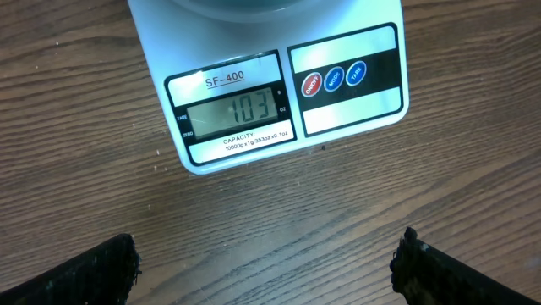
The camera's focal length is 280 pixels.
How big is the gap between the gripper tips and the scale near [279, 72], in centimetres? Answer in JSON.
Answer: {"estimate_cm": 10.5}
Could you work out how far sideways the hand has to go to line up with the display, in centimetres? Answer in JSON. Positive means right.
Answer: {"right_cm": -1.4}
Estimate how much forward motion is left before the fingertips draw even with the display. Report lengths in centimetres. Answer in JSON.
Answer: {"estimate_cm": 9.0}
